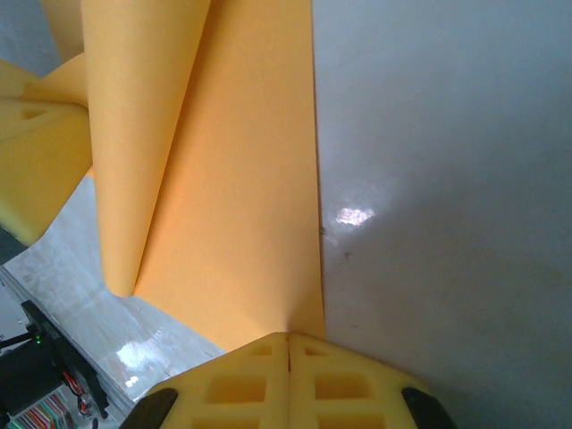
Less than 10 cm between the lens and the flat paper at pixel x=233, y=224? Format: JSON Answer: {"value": true}
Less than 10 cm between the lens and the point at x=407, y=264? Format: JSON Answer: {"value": true}
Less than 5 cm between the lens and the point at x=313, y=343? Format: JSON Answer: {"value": false}
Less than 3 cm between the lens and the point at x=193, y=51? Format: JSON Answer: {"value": false}
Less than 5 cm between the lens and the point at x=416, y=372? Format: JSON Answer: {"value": false}
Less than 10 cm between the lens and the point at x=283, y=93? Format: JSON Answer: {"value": true}
